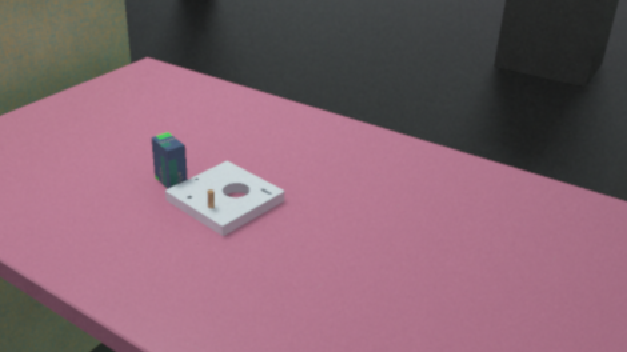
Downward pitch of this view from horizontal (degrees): 31
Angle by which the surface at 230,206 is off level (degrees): 0
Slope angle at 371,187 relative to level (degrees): 0
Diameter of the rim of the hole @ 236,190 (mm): 36
